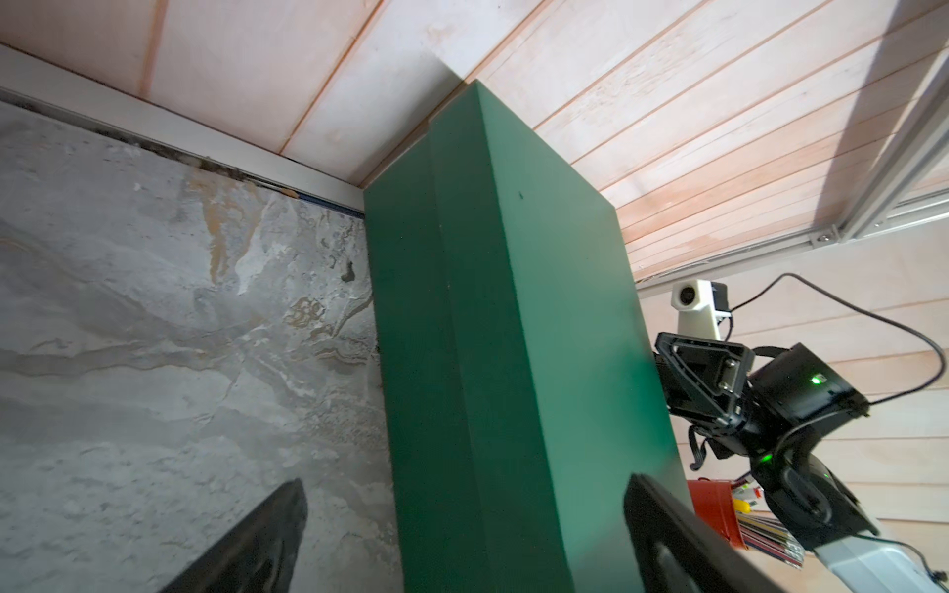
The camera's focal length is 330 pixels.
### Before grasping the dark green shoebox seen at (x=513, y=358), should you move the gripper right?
Yes

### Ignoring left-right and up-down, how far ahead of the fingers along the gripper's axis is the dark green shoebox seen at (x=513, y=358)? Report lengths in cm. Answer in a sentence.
It's 6.4 cm.

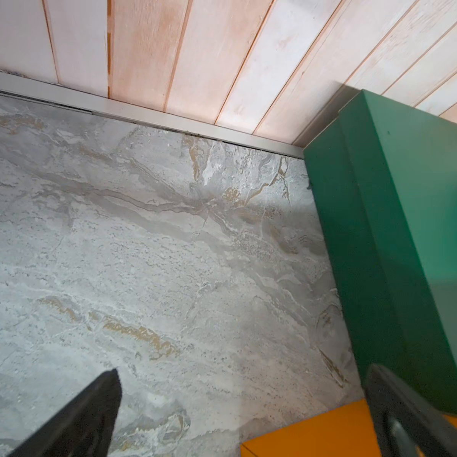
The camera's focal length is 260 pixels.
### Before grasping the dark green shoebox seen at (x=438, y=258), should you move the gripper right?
Yes

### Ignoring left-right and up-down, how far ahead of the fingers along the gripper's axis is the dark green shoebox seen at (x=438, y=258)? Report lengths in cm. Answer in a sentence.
It's 17.0 cm.

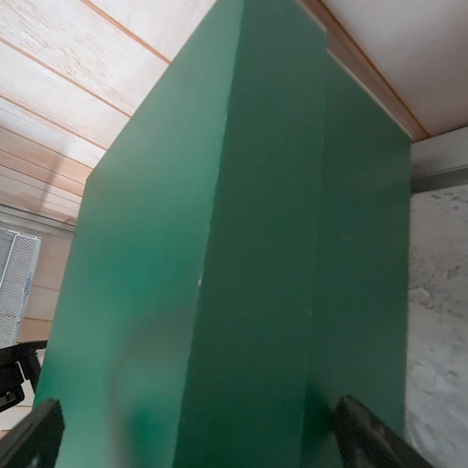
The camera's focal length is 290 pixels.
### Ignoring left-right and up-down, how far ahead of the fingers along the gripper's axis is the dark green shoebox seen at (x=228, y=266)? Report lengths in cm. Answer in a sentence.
It's 0.6 cm.

